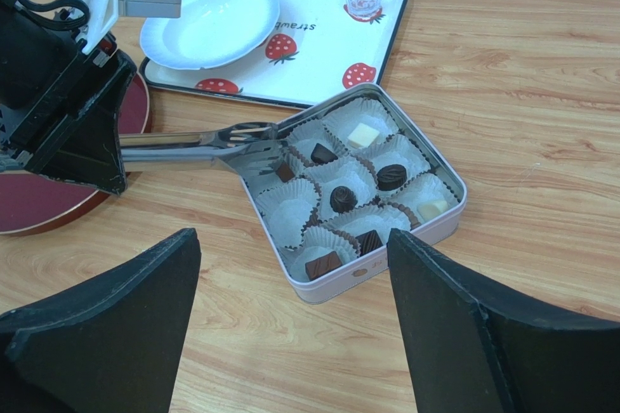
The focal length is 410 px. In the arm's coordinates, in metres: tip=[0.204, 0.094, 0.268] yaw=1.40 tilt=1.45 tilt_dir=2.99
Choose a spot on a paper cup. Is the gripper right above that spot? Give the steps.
Paper cup: at (287, 203)
Where the gripper would land: (342, 364)
Gap right in the image ≈ -0.046 m
Gap up in the image ≈ 0.151 m
Image right, in the arm's axes = (cos(yaw), sin(yaw)) = (cos(1.40), sin(1.40)) = (0.170, 0.985)
Image up, in the arm's axes = (-sin(yaw), cos(yaw)) = (-0.985, 0.170)
Move = gap right · image right + gap up · image up = -0.046 · (0.170, 0.985) + 0.151 · (-0.985, 0.170) = (-0.157, -0.020) m
New position = tip + move = (0.204, 0.094) + (-0.157, -0.020) = (0.047, 0.074) m
Distance to move = √((-0.157)² + (-0.020)²) = 0.158 m
Lined up (within 0.02 m)? 0.158 ≥ 0.02, so no
